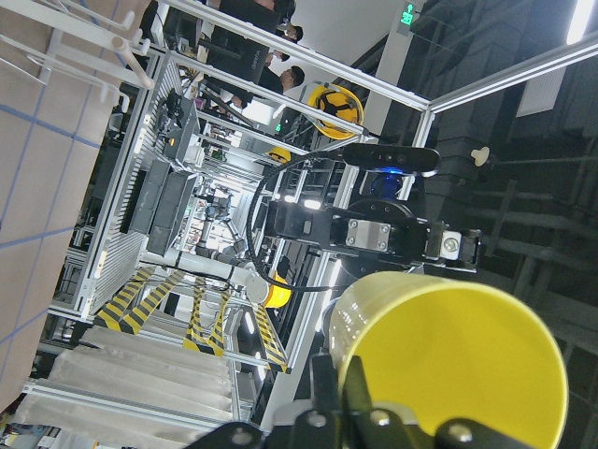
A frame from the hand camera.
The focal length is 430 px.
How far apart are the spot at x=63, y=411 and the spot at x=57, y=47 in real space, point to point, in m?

1.9

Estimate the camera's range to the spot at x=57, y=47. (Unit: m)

0.7

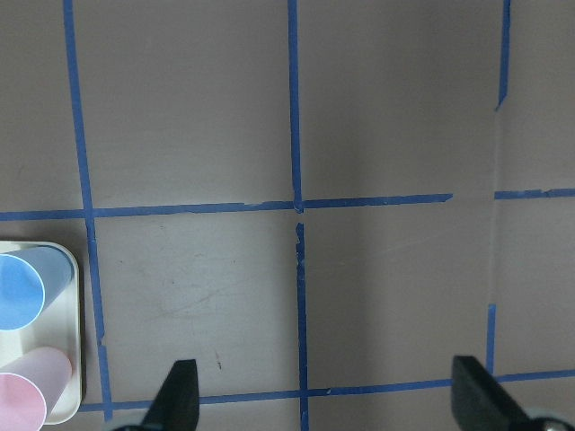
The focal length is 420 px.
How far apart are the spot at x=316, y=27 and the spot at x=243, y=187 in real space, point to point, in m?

0.2

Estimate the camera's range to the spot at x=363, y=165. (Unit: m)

0.5

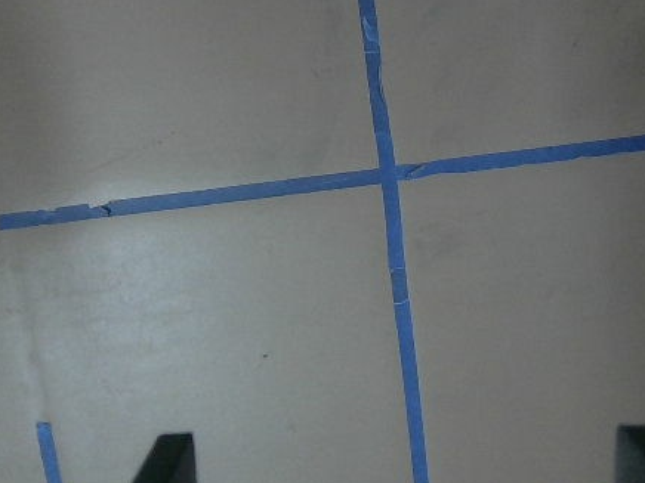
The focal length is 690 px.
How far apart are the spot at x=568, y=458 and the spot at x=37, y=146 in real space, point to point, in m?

0.4

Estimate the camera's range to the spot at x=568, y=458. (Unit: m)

0.5

